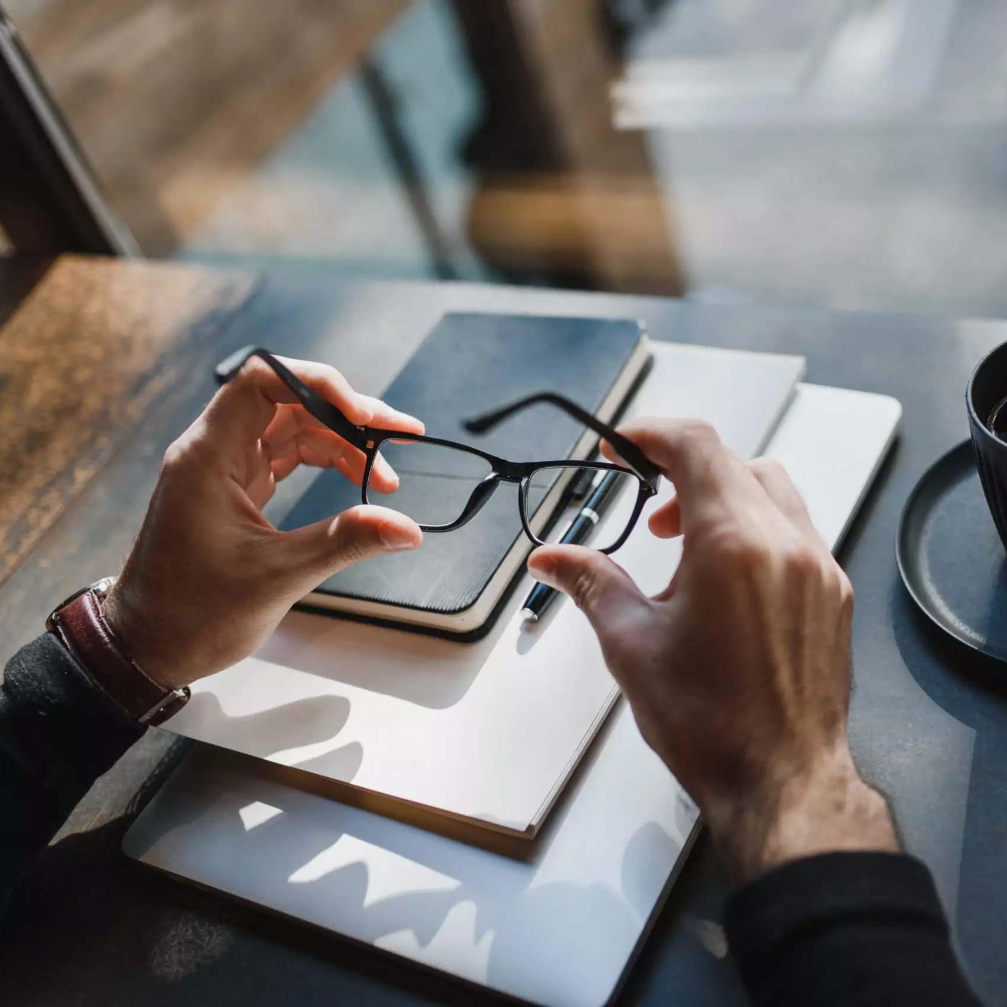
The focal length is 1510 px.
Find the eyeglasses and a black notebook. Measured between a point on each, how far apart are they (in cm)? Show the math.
Eyeglasses: pixel (478, 471), depth ≈ 64.8 cm
Black notebook: pixel (530, 436), depth ≈ 65.9 cm
Gap across the image ≈ 2.6 cm
Depth gap = 65.9 − 64.8 = 1.1 cm
Straight-line distance = √(gap across the image² + depth gap²) = √(2.6² + 1.1²) = 2.8 cm
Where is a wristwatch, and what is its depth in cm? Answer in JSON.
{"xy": [111, 656], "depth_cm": 59.7}
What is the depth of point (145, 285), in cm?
90.8
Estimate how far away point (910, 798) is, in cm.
54.4
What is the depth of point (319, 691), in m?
0.606
